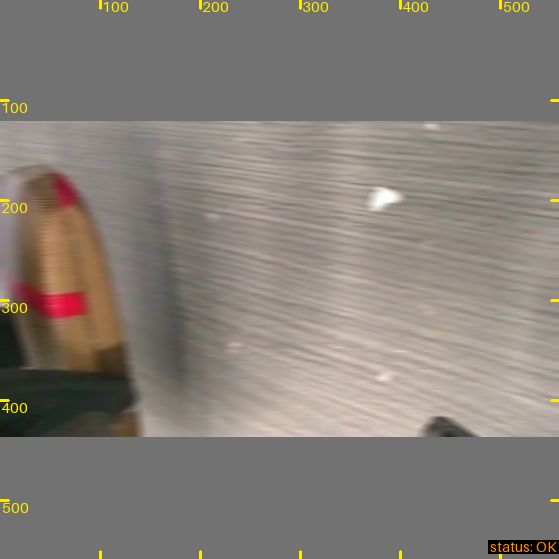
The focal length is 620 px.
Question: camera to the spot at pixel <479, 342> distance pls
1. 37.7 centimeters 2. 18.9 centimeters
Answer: 2. 18.9 centimeters

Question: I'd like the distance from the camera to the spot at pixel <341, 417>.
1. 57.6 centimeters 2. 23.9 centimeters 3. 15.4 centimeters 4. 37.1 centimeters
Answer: 2. 23.9 centimeters

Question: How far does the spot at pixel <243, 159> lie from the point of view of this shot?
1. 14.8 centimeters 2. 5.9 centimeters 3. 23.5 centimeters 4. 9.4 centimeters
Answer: 3. 23.5 centimeters

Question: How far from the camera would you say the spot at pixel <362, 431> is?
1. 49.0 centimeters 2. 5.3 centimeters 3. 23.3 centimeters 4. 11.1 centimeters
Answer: 3. 23.3 centimeters

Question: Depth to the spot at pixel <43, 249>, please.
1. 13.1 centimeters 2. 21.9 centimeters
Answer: 2. 21.9 centimeters

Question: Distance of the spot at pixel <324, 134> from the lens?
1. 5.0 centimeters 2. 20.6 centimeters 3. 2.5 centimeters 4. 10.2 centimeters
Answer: 2. 20.6 centimeters

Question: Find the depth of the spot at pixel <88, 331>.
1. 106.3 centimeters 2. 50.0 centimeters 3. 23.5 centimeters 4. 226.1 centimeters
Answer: 3. 23.5 centimeters

